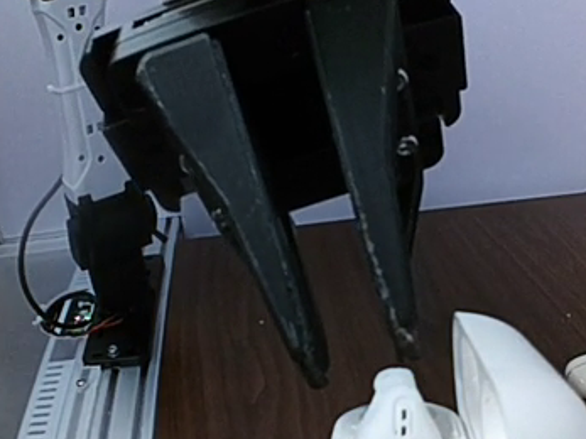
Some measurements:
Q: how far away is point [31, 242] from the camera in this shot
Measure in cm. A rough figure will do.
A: Depth: 78 cm.
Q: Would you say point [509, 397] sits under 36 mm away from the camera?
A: nope
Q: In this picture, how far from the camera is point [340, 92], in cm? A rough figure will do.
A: Maybe 11 cm.
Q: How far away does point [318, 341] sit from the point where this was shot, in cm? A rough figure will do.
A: Depth: 10 cm.
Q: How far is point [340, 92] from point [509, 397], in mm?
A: About 67 mm.
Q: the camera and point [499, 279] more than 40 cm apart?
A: yep
